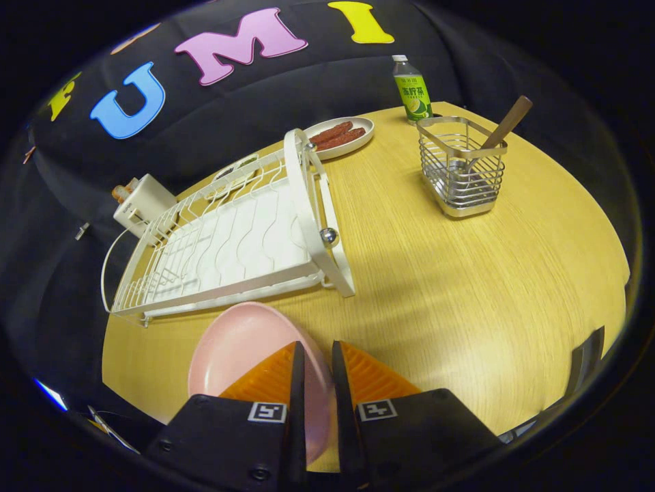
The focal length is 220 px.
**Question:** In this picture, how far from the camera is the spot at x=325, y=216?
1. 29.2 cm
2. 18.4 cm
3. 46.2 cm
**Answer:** 1. 29.2 cm

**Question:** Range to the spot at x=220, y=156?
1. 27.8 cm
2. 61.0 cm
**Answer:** 2. 61.0 cm

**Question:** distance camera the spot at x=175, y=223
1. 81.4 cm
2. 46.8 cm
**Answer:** 2. 46.8 cm

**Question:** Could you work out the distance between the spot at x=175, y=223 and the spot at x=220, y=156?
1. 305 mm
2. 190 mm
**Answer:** 1. 305 mm

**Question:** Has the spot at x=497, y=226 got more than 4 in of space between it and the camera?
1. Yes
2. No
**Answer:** 1. Yes

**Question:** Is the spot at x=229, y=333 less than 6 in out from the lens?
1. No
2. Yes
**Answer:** 1. No

